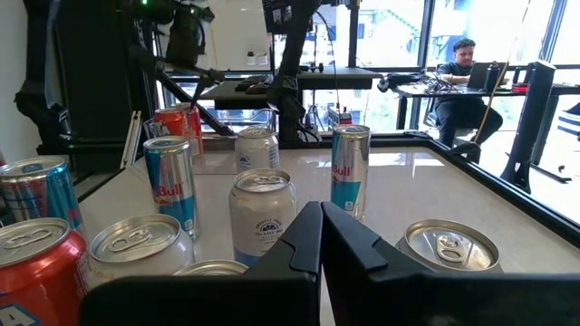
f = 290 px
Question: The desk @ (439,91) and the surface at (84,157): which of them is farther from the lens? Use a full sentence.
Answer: In terms of distance to the camera, between the desk @ (439,91) and the surface at (84,157) the larger belongs to the desk @ (439,91).

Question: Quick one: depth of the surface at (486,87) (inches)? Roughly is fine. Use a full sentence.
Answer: The surface at (486,87) appears at a camera distance of 95 in.

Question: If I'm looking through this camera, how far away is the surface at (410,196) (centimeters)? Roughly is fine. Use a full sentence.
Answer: From the lens, the surface at (410,196) is about 50 cm away.

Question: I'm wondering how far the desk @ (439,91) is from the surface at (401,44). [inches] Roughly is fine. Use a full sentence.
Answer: The distance of the surface at (401,44) from the desk @ (439,91) is about 44 in.

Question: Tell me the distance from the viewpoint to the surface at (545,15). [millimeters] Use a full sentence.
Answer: From where the picture was taken, the surface at (545,15) is about 3033 mm away.

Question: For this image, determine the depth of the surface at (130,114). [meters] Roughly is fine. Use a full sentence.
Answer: The surface at (130,114) is at a depth of 0.82 m.

